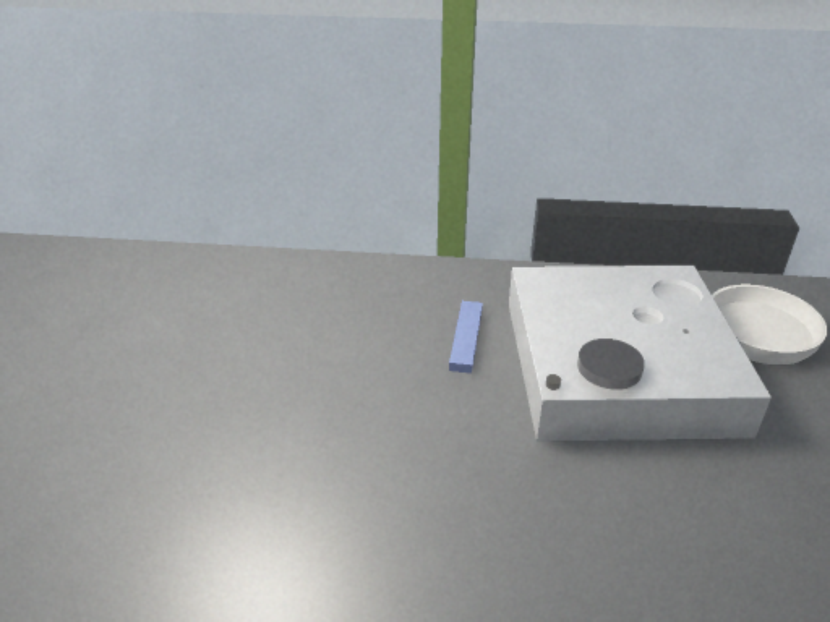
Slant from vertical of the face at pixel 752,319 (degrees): 90
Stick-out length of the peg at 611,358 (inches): 0.4
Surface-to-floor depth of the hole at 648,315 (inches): 0.3
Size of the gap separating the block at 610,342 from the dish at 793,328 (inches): 0.2
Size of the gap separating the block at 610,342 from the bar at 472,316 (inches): 1.1
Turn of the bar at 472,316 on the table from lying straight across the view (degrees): 80
